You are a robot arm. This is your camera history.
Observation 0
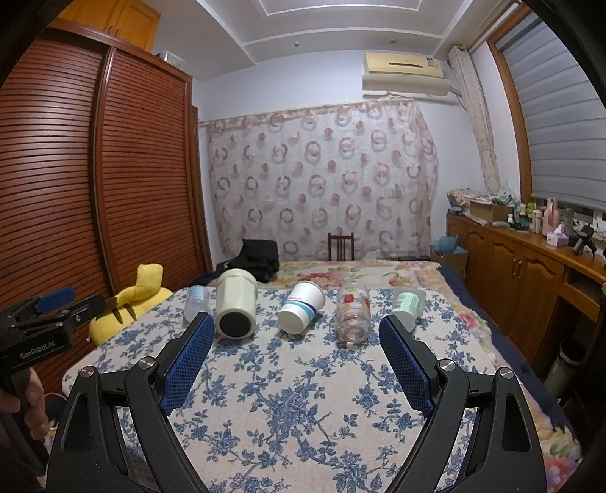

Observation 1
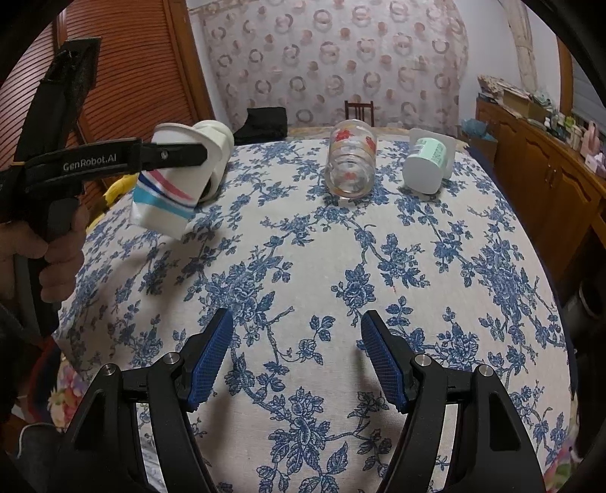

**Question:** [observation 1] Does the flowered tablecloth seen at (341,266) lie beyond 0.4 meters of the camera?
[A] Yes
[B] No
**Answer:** [B]

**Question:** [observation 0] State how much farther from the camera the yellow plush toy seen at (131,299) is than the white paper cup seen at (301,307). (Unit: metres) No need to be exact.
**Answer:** 0.3 meters

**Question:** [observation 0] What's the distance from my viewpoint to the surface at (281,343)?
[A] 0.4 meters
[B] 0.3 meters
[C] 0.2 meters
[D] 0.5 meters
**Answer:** [A]

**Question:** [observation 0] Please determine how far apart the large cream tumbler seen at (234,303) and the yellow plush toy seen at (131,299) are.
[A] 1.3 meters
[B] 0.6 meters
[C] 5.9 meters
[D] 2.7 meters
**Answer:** [B]

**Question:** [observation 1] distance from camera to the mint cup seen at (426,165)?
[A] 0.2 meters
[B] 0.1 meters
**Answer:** [A]

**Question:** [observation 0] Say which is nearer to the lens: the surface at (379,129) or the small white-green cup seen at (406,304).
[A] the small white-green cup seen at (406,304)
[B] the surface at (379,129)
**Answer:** [A]

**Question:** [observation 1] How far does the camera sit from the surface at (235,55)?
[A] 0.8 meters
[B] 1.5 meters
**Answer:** [B]

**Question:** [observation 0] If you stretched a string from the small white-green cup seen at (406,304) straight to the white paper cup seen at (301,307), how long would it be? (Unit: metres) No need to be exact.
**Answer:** 0.2 meters

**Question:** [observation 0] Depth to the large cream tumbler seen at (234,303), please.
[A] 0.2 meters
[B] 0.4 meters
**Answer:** [B]

